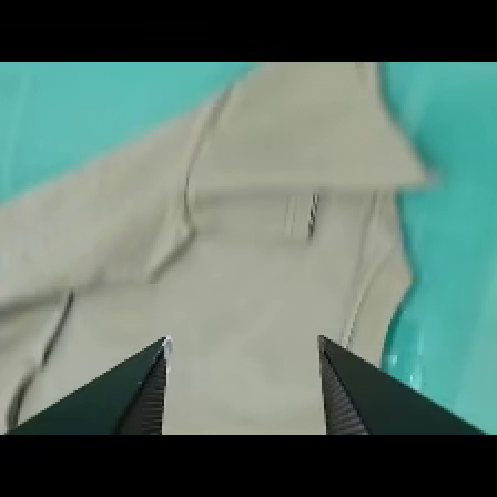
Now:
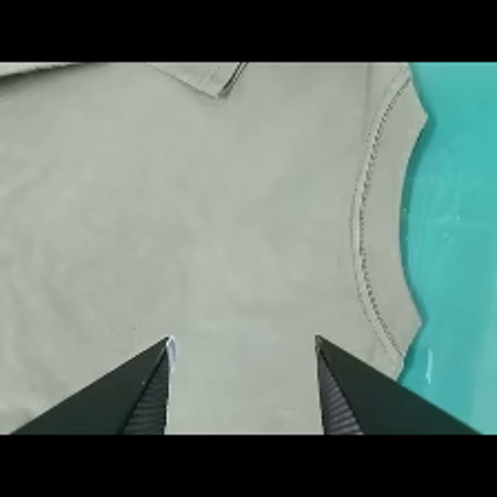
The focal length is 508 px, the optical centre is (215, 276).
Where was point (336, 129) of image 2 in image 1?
[334, 272]
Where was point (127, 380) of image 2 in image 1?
on the gripper
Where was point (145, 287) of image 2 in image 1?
hidden
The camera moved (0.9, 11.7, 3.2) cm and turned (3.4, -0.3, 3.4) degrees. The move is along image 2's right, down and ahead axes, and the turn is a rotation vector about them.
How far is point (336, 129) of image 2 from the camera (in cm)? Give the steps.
In image 1: (334, 272)
Lens distortion: small
Without the rotation = (334, 272) rotated by (-3.4, 0.3, -3.4) degrees = (337, 295)
Shift in y = 295 - 129 = 166 px
Pixels from centre = 295 - 276 = 19 px
Depth = (focal length · move down - pixels from centre · move ahead) / shift = (508 · 11.7 - 19 · 3.2) / 166 = (5943.6 - 60.8) / 166 = 5882.8 / 166 = 35.4 cm
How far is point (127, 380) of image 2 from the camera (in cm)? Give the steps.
In image 1: it moves with the camera, so can't triangulate
Depth ≈ 13.2 cm
